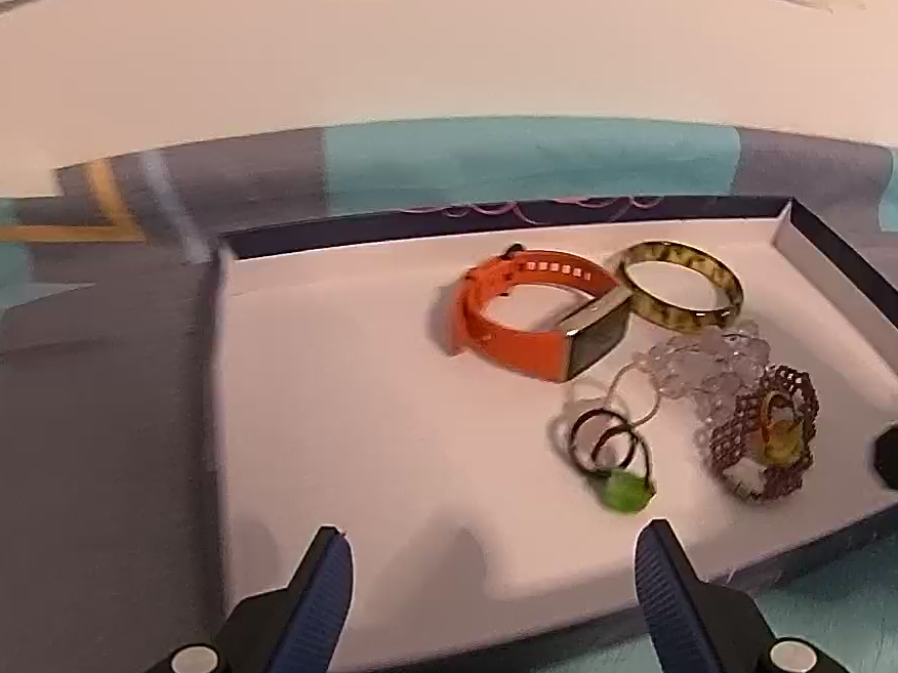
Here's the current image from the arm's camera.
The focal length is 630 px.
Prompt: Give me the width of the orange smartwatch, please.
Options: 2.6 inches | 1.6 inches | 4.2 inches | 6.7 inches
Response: 2.6 inches

